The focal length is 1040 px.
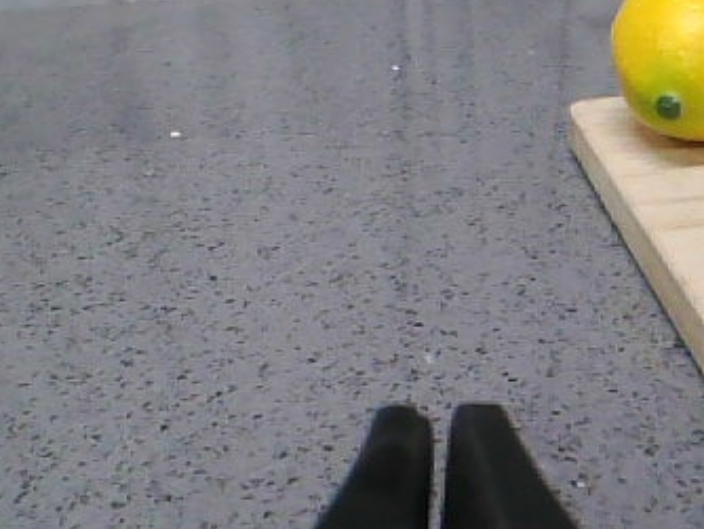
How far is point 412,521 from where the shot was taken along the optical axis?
0.089 metres

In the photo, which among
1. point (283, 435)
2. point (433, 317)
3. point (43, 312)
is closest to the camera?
point (283, 435)

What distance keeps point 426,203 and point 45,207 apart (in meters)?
0.149

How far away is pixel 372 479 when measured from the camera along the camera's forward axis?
0.095 metres

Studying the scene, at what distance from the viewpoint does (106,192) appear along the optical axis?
42.0 cm

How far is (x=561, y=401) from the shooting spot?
26.5 centimetres

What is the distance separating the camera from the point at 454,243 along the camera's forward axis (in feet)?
1.145

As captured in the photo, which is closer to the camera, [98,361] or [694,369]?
[694,369]

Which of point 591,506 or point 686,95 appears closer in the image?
point 591,506

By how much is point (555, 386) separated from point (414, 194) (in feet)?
0.437

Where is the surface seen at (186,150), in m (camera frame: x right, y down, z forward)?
(-0.071, -0.049, 0.454)

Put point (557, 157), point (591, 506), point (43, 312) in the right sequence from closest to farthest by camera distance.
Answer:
point (591, 506)
point (43, 312)
point (557, 157)

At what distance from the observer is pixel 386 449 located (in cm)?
10.1

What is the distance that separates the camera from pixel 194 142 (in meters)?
0.464

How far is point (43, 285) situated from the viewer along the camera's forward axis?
0.356m

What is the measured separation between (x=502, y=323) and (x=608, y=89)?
213mm

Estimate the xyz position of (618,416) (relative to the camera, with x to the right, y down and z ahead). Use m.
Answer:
(0.066, 0.038, 0.257)

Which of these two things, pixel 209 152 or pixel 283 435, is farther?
pixel 209 152

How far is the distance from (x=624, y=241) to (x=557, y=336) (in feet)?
0.202

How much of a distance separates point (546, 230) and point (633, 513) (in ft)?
0.453

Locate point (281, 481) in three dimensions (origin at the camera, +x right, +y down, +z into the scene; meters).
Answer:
(-0.016, 0.051, 0.252)

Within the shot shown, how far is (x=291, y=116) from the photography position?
47.9 cm
